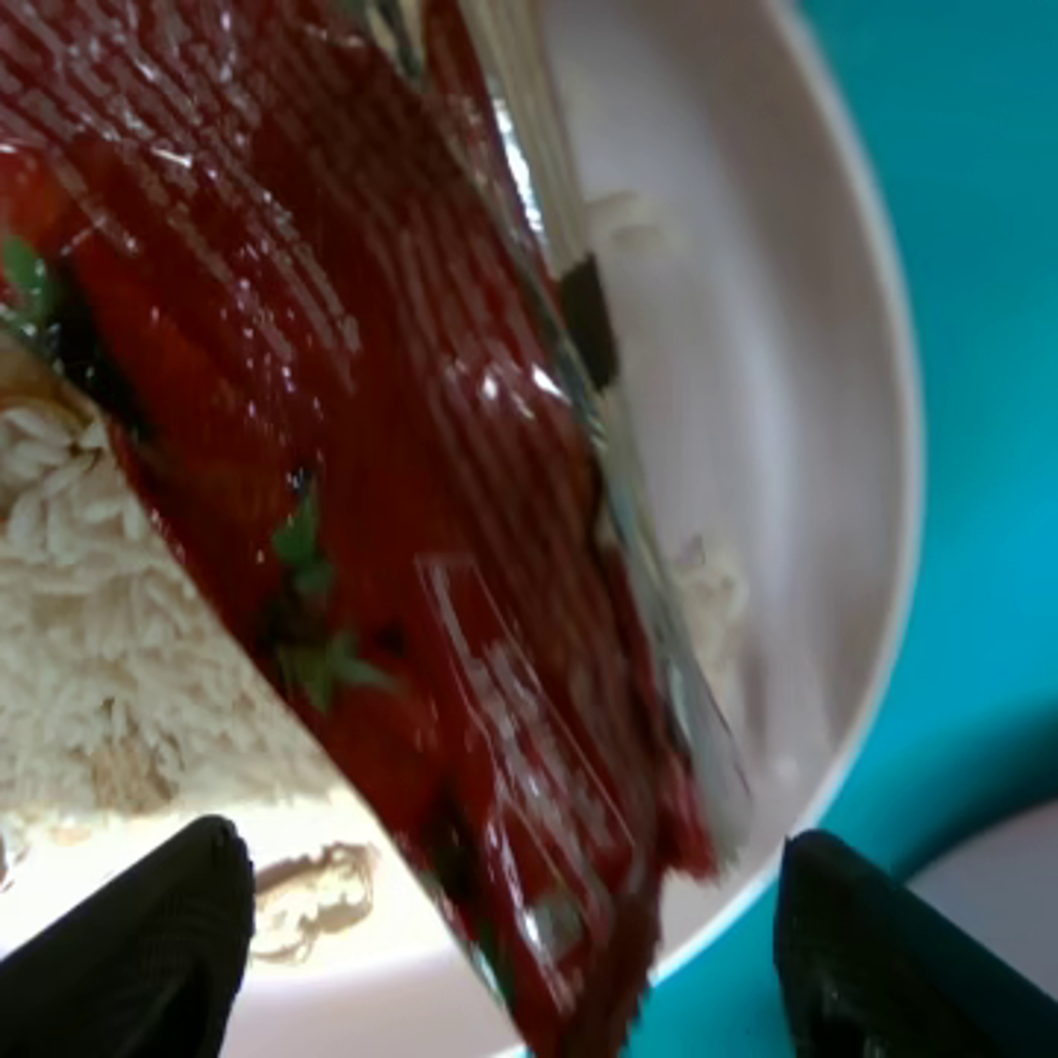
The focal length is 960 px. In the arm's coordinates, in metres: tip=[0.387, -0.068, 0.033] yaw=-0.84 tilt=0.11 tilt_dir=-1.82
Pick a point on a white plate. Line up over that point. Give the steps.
White plate: pixel (771, 377)
Spot straight below the gripper: (509, 869)
Gap right in the picture ≈ 0.028 m
Gap up in the picture ≈ 0.040 m
Picture right, in the arm's axes = (cos(yaw), sin(yaw)) = (cos(-0.84), sin(-0.84)) = (0.667, -0.745)
Picture up, in the arm's axes = (-sin(yaw), cos(yaw)) = (0.745, 0.667)
Move = gap right × picture right + gap up × picture up = 0.028 × (0.667, -0.745) + 0.040 × (0.745, 0.667) = (0.048, 0.006) m
Goal = tip + move = (0.387, -0.068) + (0.048, 0.006) = (0.435, -0.062) m
Distance to move = √(0.048² + 0.006²) = 0.048 m
Lined up before the move (within 0.02 m)? 0.048 ≥ 0.02, so no
